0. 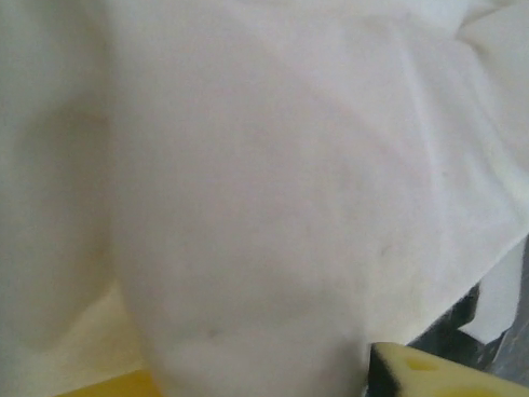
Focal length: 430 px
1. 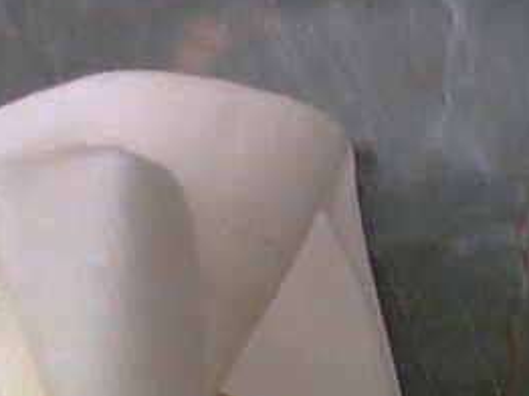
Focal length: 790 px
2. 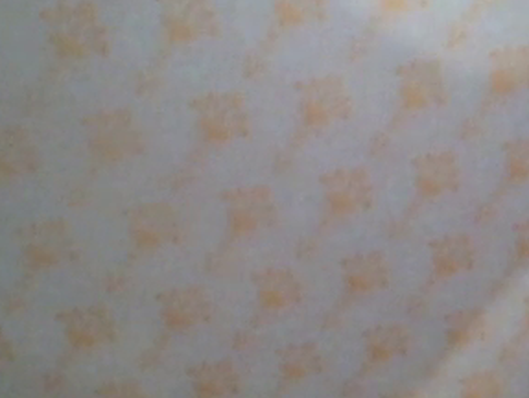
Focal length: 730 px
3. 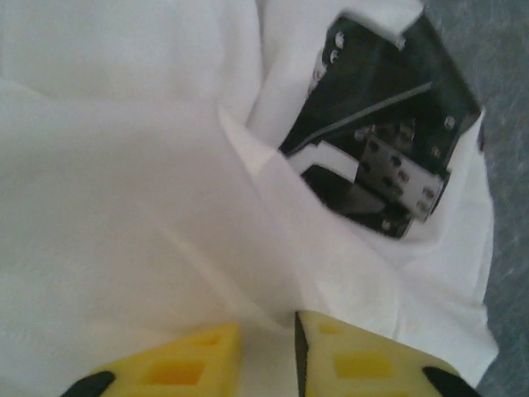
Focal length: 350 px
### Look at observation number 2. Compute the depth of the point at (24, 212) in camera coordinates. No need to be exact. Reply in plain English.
0.66 metres or so.

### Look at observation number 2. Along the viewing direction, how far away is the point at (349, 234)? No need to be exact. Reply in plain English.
0.72 metres.

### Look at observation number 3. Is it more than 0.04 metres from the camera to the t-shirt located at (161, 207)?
Yes

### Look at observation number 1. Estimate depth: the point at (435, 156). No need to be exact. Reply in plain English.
0.16 metres from the camera.

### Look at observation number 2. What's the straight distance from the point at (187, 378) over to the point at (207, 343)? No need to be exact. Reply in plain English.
Estimated: 0.05 metres.

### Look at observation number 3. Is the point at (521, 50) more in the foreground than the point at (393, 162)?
No

